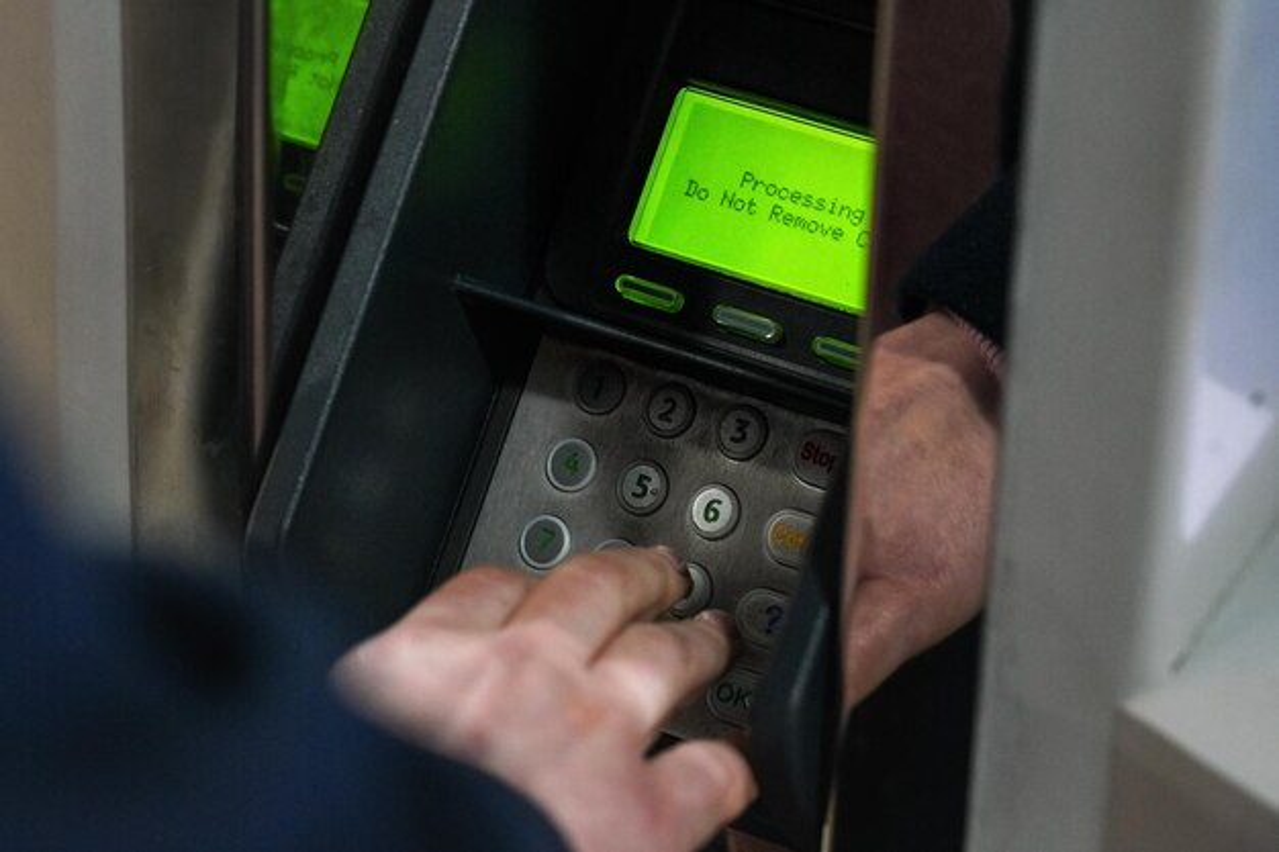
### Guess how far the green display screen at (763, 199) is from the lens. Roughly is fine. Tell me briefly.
In this image, the depth of the green display screen at (763, 199) is roughly 765 mm.

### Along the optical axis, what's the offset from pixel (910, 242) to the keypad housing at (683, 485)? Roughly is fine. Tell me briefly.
Behind pixel (910, 242), at a greater camera distance, sits the keypad housing at (683, 485), by 149 mm.

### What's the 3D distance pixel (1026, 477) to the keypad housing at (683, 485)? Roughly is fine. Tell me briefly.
The 3D distance between pixel (1026, 477) and the keypad housing at (683, 485) comes to 217 mm.

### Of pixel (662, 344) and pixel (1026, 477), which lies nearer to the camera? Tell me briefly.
Measured from the camera, the closer of pixel (662, 344) and pixel (1026, 477) is pixel (1026, 477).

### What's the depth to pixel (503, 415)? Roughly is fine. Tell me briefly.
From the viewpoint of this photo, pixel (503, 415) is 794 mm away.

